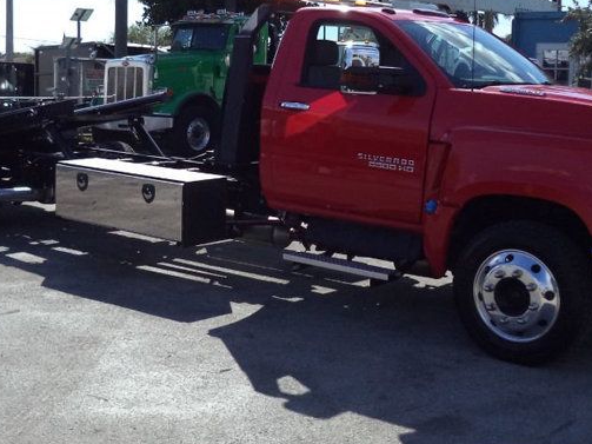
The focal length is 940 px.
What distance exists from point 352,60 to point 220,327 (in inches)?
80.6

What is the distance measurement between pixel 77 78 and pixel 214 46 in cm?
579

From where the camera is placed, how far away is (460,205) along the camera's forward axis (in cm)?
592

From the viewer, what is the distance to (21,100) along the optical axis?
1059cm

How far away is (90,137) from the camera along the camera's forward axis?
1052 centimetres

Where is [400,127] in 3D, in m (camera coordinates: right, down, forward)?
(0.68, -0.62, 6.17)

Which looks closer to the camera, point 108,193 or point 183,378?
point 183,378

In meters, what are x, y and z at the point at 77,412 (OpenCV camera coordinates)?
(-1.12, 0.97, 4.89)

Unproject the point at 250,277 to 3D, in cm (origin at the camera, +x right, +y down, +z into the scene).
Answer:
(-39, 46, 807)

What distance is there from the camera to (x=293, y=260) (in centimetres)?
674

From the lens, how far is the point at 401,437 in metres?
4.72

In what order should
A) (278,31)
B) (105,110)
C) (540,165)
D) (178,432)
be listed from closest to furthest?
(178,432) → (540,165) → (278,31) → (105,110)

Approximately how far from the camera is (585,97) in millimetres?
5808

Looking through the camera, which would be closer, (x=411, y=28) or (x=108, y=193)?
(x=411, y=28)

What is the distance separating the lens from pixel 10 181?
33.8ft

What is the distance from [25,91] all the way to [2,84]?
2.08 ft

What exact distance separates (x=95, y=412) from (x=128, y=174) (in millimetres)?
3295

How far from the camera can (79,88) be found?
19.4 metres

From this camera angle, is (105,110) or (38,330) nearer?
(38,330)

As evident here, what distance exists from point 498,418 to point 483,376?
2.15ft

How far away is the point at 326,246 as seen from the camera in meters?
6.84

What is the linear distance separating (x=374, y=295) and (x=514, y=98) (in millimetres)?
2334

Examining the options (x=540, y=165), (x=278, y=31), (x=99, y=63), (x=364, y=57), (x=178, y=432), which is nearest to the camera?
(x=178, y=432)
